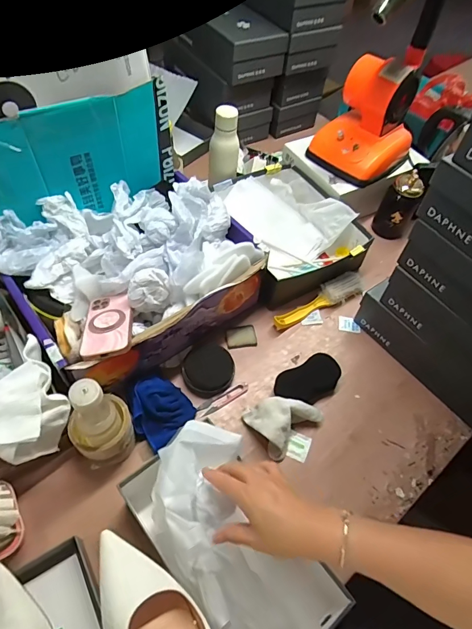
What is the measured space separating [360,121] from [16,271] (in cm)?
76.1

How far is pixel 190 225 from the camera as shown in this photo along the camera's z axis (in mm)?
684

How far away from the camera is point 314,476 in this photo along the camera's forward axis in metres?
0.65

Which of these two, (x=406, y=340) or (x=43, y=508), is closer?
(x=43, y=508)

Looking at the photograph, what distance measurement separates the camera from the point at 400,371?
75.8 cm

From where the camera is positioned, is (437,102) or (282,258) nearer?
(282,258)

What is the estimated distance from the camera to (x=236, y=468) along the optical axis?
478 mm

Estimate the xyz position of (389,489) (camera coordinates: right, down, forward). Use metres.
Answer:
(0.244, 0.279, 0.637)

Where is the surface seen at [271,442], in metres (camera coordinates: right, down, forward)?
(0.056, 0.203, 0.633)

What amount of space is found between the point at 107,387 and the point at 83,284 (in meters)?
0.17

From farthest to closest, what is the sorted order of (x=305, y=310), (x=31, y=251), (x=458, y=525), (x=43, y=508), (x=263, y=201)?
(x=458, y=525) → (x=263, y=201) → (x=305, y=310) → (x=31, y=251) → (x=43, y=508)

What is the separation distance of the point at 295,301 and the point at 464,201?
37.6 centimetres

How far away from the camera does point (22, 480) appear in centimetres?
58.6

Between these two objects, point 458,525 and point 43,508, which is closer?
point 43,508

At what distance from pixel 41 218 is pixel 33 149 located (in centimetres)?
11.6

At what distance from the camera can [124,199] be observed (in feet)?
2.22

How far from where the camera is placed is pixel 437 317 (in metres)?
0.64

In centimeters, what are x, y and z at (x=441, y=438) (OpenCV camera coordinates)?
(35.0, 21.1, 68.3)

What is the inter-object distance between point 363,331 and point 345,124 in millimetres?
462

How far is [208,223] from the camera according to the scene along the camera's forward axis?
2.300ft

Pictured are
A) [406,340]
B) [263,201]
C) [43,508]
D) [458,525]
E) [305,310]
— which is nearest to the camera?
[43,508]

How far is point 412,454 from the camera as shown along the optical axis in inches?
26.24

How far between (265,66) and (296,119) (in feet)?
0.67
